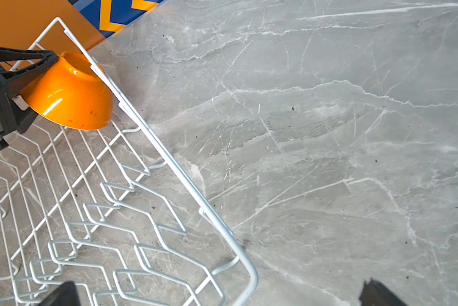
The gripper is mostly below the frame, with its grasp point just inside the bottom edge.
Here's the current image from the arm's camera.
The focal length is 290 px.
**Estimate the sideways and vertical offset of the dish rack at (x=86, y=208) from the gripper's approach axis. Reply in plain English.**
Aligning the claw with the dish rack at (x=86, y=208) in the gripper's frame takes 0.18 meters to the left and 0.18 meters down.

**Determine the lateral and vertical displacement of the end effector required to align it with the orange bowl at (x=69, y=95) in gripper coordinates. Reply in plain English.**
The gripper should go 0.18 meters to the left and 0.03 meters down.

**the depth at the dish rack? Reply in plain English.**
Looks like 0.40 meters.

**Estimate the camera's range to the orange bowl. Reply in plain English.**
0.35 meters from the camera.

